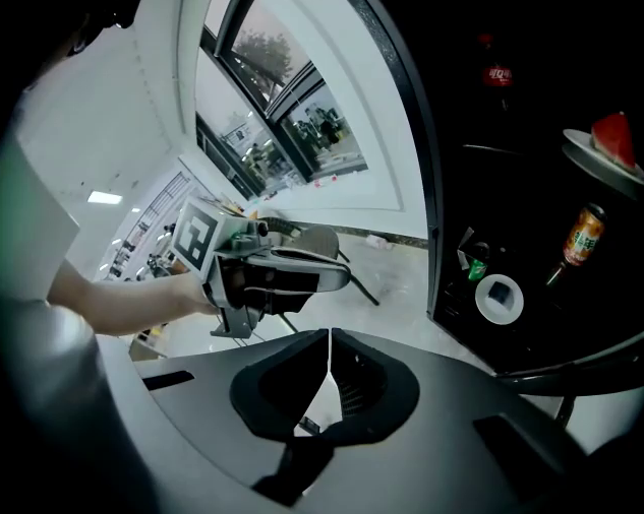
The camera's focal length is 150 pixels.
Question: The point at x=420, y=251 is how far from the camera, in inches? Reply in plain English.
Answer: In this image, the depth of the point at x=420, y=251 is roughly 30.5 in.

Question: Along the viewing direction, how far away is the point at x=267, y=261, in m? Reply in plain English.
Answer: Looking through the camera, the point at x=267, y=261 is about 0.134 m away.

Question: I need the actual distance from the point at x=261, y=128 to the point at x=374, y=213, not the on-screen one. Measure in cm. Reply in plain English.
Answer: The point at x=261, y=128 and the point at x=374, y=213 sit about 137.5 cm from each other.

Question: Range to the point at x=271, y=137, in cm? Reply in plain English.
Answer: The point at x=271, y=137 is at a depth of 111.3 cm.

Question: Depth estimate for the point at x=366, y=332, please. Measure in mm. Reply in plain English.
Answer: The point at x=366, y=332 sits 686 mm from the camera.

